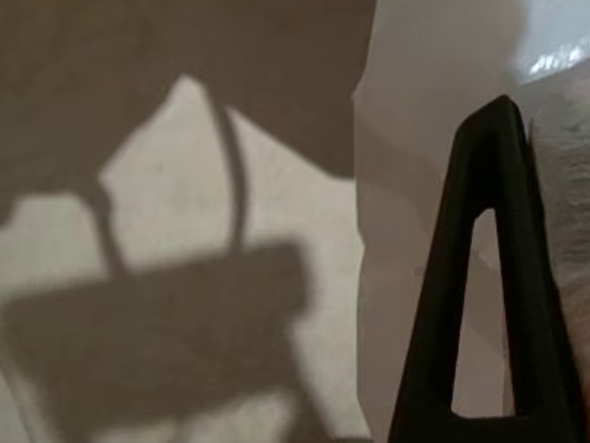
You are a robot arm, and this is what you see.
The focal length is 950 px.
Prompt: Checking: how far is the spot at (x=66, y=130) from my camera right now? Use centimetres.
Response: 43.5 cm

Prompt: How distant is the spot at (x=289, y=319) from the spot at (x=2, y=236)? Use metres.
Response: 0.138 m

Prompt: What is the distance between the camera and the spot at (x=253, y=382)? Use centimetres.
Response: 50.1 cm

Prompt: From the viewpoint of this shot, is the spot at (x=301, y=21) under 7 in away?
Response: nope

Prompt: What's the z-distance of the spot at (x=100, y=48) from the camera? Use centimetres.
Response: 41.9 cm

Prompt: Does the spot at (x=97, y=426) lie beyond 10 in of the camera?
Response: yep

